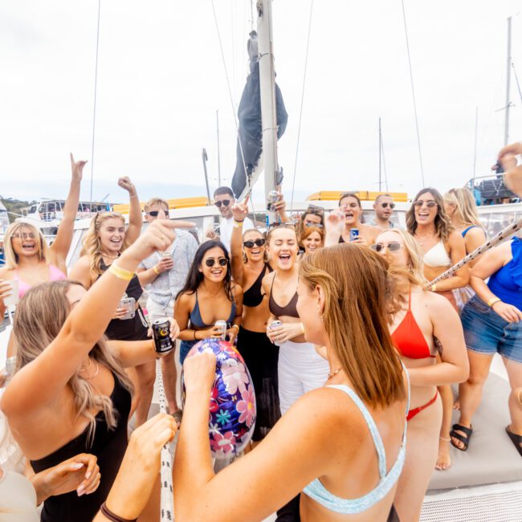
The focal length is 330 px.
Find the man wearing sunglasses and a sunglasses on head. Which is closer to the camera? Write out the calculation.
Man wearing sunglasses: at (166, 286), depth ≈ 239.0 cm
Sunglasses on head: at (389, 246), depth ≈ 155.3 cm
Compare the depths: 155.3 < 239.0
Closer: sunglasses on head
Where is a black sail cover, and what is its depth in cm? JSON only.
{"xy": [253, 120], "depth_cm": 357.0}
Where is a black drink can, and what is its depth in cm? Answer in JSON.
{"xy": [162, 336], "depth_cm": 122.9}
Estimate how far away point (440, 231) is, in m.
2.132
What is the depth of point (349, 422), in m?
0.798
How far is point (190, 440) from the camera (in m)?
0.821
